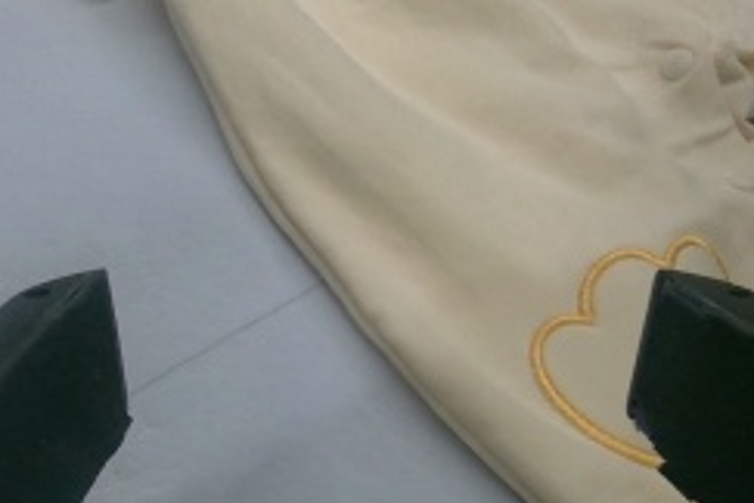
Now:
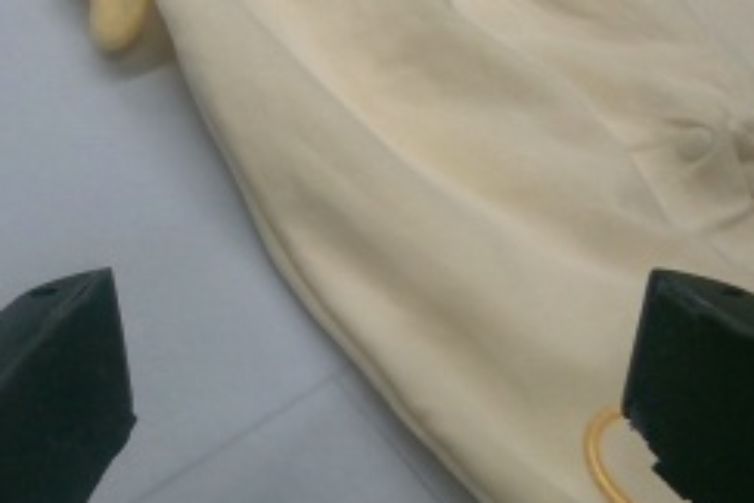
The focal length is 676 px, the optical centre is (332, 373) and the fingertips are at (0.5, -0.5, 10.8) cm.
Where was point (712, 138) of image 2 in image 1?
[692, 58]
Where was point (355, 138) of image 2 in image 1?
[330, 55]
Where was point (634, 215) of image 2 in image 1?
[601, 135]
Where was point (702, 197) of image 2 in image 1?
[681, 113]
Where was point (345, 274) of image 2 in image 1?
[311, 185]
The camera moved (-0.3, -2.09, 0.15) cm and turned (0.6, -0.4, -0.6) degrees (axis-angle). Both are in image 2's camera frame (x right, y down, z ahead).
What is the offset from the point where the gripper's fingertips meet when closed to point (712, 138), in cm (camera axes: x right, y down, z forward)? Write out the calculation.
Match in image 1: (692, 58)
Lens distortion: small
With the camera's turn undone = (692, 58) rotated by (-0.6, 0.4, 0.6) degrees = (700, 69)
Shift in y = 69 − 138 = -69 px
Pixels from centre = 69 − 373 = -304 px
Depth = (focal length × move down − pixels from centre × move ahead) / shift = (676 × (-2.09) − (-304) × 0.15) / (-69) = (-1412.84 − (-45.6)) / (-69) = -1367.24 / (-69) = 19.8 cm
Right of the camera = (x − centre x) × depth / focal length = (712 − 332) × 19.8 / 676 = 11.1 cm
Down from the camera = (y − centre y) × depth / focal length = (138 − 373) × 19.8 / 676 = -6.9 cm
From the fingertips = (right, down, depth) − fingertips = (11.1, -6.9, 19.8) − (0.5, -0.5, 10.8) = (10.6, -6.4, 9.0) cm
If I closed now, would that point be between the fingertips? no
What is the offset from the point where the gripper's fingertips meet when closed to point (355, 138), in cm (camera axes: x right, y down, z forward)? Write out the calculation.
Match in image 1: (330, 55)
Lens distortion: small
With the camera's turn undone = (330, 55) rotated by (-0.6, 0.4, 0.6) degrees = (338, 64)
Shift in y = 64 − 138 = -74 px
Pixels from centre = 64 − 373 = -309 px
Depth = (focal length × move down − pixels from centre × move ahead) / shift = (676 × (-2.09) − (-309) × 0.15) / (-74) = (-1412.84 − (-46.35)) / (-74) = -1366.49 / (-74) = 18.5 cm
Right of the camera = (x − centre x) × depth / focal length = (355 − 332) × 18.5 / 676 = 0.6 cm
Down from the camera = (y − centre y) × depth / focal length = (138 − 373) × 18.5 / 676 = -6.4 cm
From the fingertips = (right, down, depth) − fingertips = (0.6, -6.4, 18.5) − (0.5, -0.5, 10.8) = (0.1, -5.9, 7.7) cm
If I closed now, would that point be between the fingertips? no
